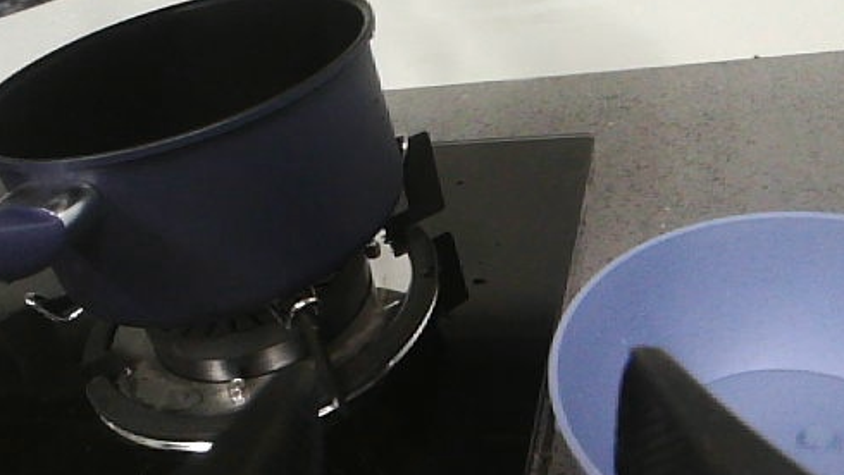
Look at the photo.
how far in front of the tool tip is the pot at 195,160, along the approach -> 0.183 m
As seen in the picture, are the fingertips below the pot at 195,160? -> Yes
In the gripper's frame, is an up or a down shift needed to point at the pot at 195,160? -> Down
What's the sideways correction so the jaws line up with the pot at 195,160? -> Left by 0.095 m
